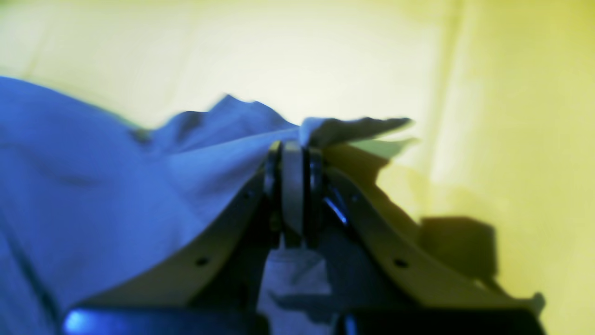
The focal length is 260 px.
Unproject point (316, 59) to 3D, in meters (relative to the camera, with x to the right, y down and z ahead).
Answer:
(0.017, -0.096, 0.227)

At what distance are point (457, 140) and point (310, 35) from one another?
155 mm

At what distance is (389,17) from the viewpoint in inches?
8.70

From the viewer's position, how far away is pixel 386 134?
19.9cm

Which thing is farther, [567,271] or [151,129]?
[151,129]

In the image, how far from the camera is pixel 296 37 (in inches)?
9.30

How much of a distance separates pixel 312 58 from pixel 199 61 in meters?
0.115

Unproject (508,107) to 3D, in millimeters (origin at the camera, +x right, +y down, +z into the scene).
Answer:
(157, -45, 189)

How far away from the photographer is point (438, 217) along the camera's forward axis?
0.602 ft

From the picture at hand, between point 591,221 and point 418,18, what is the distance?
0.635ft

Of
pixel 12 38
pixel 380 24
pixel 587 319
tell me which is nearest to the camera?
pixel 587 319

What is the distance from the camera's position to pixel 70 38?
298 mm

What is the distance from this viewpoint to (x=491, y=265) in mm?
171

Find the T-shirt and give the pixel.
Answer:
(92, 186)

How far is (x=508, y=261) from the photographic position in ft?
0.558

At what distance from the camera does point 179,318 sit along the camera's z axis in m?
0.035

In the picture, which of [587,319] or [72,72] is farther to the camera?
[72,72]
